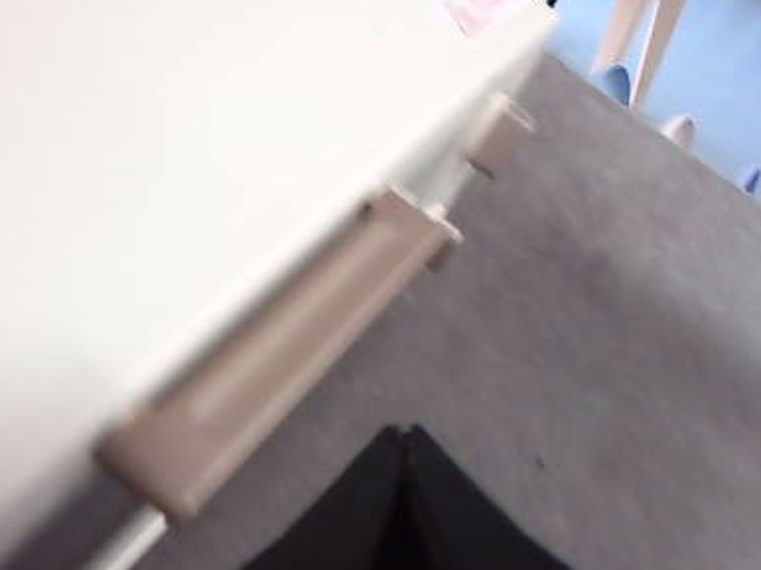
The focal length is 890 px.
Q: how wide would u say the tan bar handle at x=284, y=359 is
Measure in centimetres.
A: about 2.7 cm
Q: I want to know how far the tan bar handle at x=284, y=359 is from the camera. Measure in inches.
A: about 9.9 in
